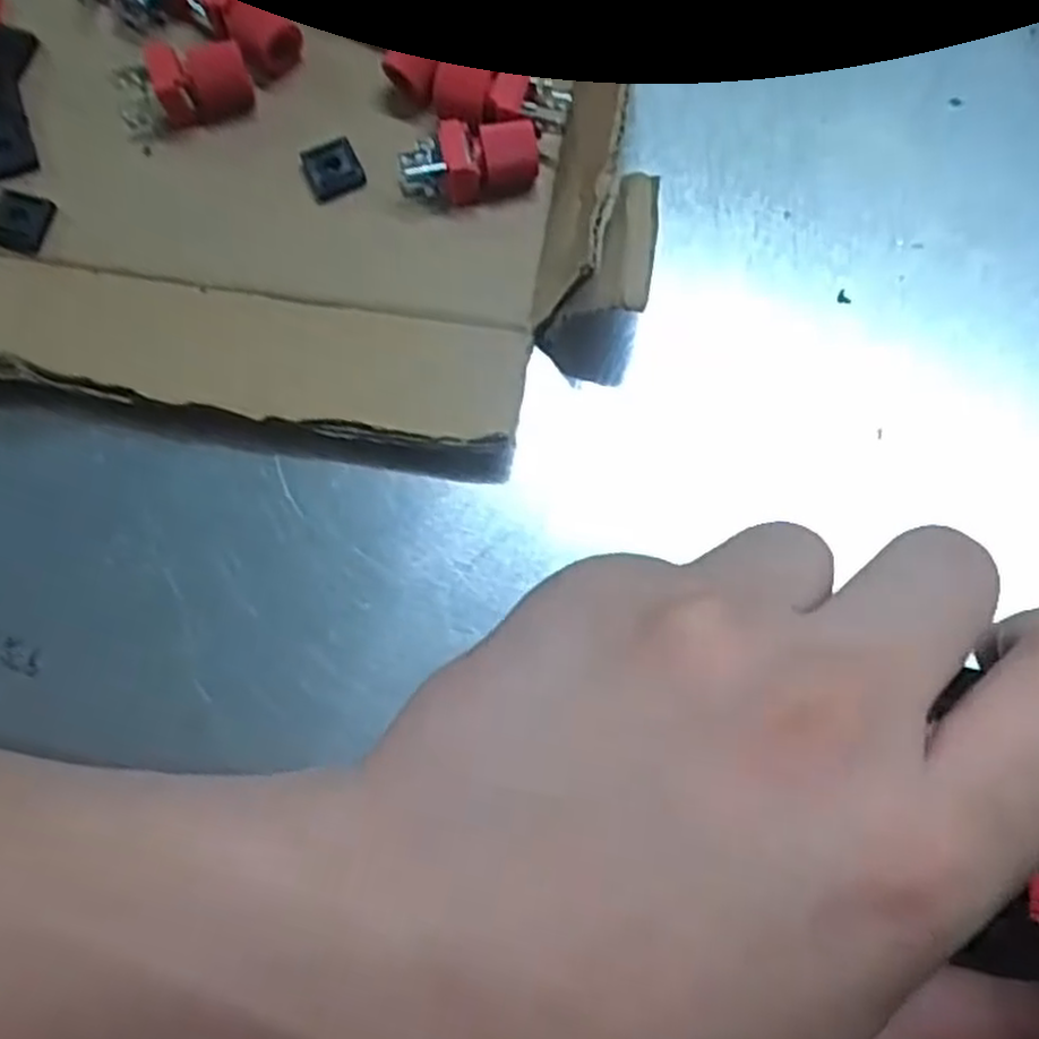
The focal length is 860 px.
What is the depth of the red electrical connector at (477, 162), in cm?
21.3
